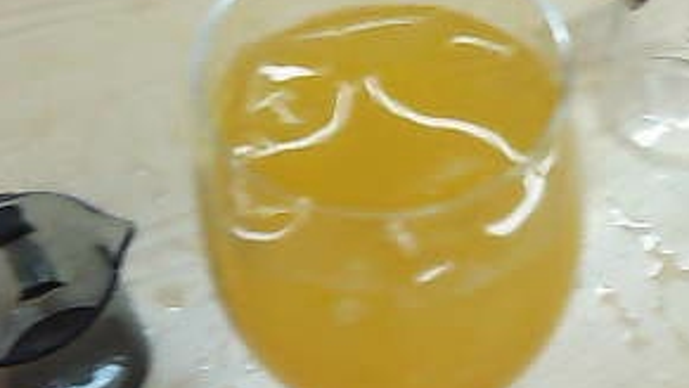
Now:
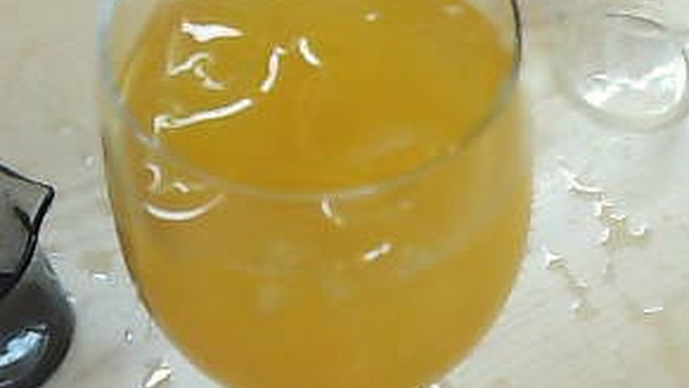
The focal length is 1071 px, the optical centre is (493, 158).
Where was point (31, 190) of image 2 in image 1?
[113, 226]
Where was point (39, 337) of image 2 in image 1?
[117, 367]
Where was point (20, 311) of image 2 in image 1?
[100, 342]
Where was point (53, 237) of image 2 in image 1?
[131, 272]
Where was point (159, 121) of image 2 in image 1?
[243, 152]
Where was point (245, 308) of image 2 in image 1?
[322, 321]
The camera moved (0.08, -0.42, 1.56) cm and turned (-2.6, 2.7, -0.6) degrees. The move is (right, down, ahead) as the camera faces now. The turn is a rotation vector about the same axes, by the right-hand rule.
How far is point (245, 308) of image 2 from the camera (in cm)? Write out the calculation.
Same point in image 1: (322, 321)
Lens distortion: small
Without the rotation = (322, 321) rotated by (2.6, -2.7, 0.6) degrees = (270, 271)
Disparity in y = 271 − 308 = -37 px
Pixels from centre = 271 − 158 = 113 px
Depth = (focal length × move down − pixels from centre × move ahead) / disparity = (1071 × (-0.42) − 113 × 1.56) / (-37) = (-449.82 − 176.28) / (-37) = -626.1 / (-37) = 16.9 cm
